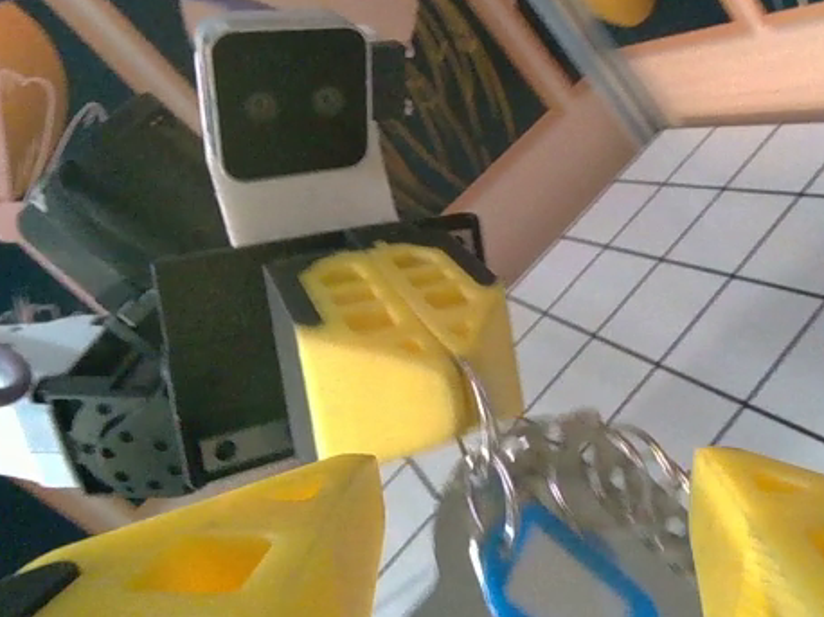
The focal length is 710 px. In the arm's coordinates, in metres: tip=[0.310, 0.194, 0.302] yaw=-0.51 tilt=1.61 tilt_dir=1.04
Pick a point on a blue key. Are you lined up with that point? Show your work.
Blue key: at (565, 601)
Spot straight below the gripper: below the picture
Gap right in the picture ≈ -0.021 m
Gap up in the picture ≈ 0.018 m
Picture right, in the arm's axes = (cos(yaw), sin(yaw)) = (cos(-0.51), sin(-0.51)) = (0.873, -0.488)
Picture up, in the arm's axes = (-sin(yaw), cos(yaw)) = (0.488, 0.873)
Move = gap right × picture right + gap up × picture up = -0.021 × (0.873, -0.488) + 0.018 × (0.488, 0.873) = (-0.010, 0.026) m
New position = tip + move = (0.310, 0.194) + (-0.010, 0.026) = (0.300, 0.220) m
Length of the move = √((-0.010)² + 0.026²) = 0.028 m
Lined up (within 0.02 m)? 0.028 ≥ 0.02, so no
